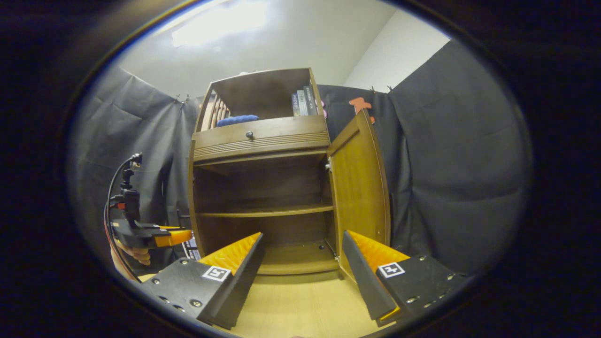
**When you look at this photo, can you tell me which of the two, the surface at column 327, row 145 or the surface at column 356, row 220, is positioned farther away from the camera that took it?**
The surface at column 327, row 145

**Does the cabinet seen at column 263, row 188 sit beyond the 200 centimetres mark from the camera?**
No

**Seen from the camera, which is farther off, the surface at column 271, row 101 or the surface at column 374, row 70?**
The surface at column 374, row 70

**How far from the camera would you say the surface at column 330, row 113 is? A rough figure will do.**
99 centimetres

